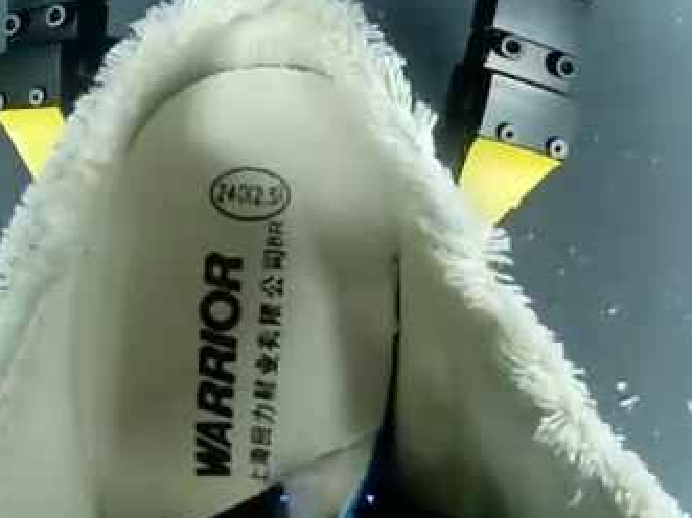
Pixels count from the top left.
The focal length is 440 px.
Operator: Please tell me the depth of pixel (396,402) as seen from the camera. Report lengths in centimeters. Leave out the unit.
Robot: 9.4
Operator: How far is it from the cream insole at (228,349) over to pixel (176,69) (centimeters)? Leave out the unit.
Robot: 6.4
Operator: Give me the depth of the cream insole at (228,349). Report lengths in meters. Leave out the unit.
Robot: 0.093
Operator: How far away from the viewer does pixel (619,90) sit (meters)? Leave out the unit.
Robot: 0.133
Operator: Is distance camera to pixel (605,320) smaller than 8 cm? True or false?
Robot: false
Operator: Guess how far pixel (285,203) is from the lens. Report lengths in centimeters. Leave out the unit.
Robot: 9.7
